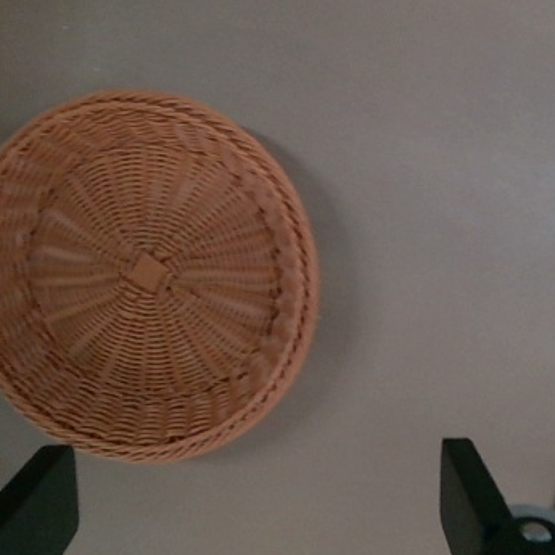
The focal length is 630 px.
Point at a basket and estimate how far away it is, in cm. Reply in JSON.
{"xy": [137, 258], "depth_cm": 52.7}
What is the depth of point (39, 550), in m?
0.123
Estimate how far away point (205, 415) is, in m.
0.511
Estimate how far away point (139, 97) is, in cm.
47.1
